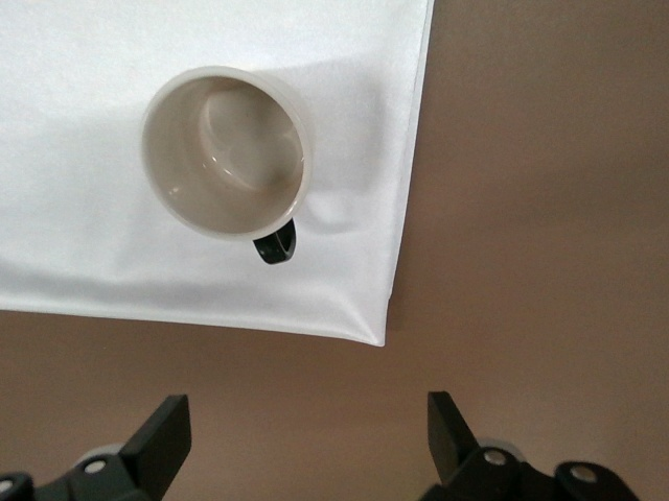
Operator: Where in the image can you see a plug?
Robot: This photo doesn't show any plug.
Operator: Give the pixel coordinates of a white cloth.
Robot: column 84, row 105
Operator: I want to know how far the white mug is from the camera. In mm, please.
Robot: Approx. 306 mm
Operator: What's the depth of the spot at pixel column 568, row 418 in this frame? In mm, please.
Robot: Approx. 404 mm
